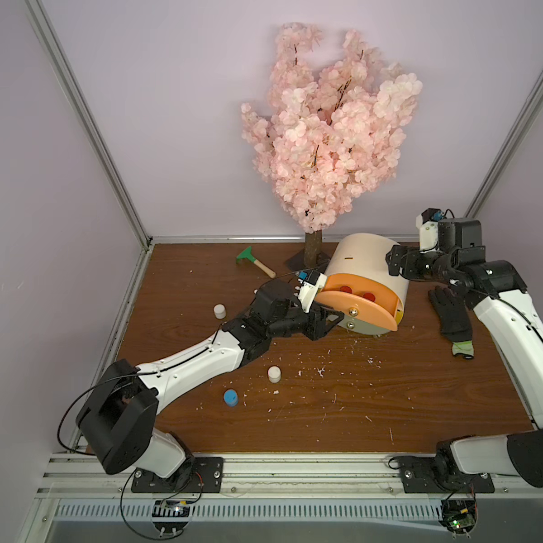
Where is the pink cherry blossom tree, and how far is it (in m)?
(323, 139), 0.665 m
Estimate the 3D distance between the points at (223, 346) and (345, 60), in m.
0.67
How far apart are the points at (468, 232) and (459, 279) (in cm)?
8.4
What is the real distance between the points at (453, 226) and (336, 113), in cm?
31.9
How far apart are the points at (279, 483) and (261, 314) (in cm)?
41.8
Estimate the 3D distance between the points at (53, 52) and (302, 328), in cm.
85.8
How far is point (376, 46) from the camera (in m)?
0.77
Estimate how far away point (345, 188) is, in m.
0.71
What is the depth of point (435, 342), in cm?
96.0
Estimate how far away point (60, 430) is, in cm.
44.0
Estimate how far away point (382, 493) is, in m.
0.73
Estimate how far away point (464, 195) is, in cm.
111.3
